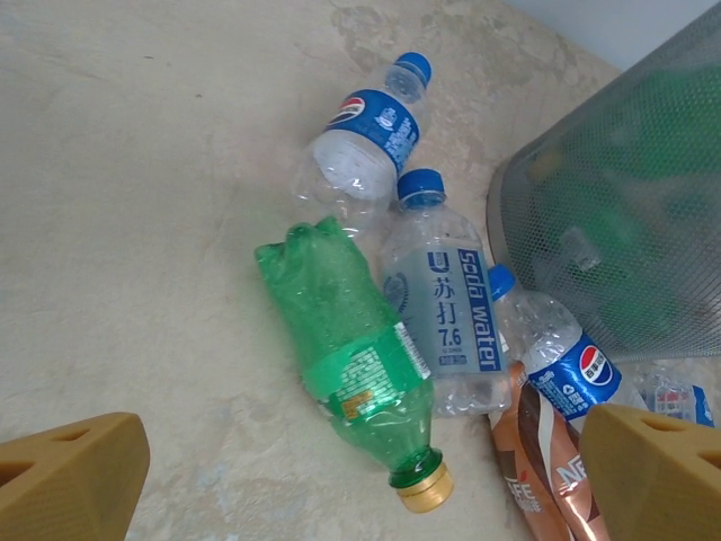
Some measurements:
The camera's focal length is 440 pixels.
Along the viewing direction, how far away is the green bottle at <364, 371>? Roughly is fine. Don't use digits. two hundred nine millimetres
For a 31 millimetres opening, is the green bottle at <364, 371> narrow enough? True or false? false
How long would a straight line from the Pepsi-labelled bottle at <569, 371> to the green bottle at <364, 371> be? Roughly is fine. Don't use digits. one hundred sixty-two millimetres
Tell me: the blue-labelled bottle at <432, 256> or the blue cap at <414, 59>, which is nearer the camera? the blue-labelled bottle
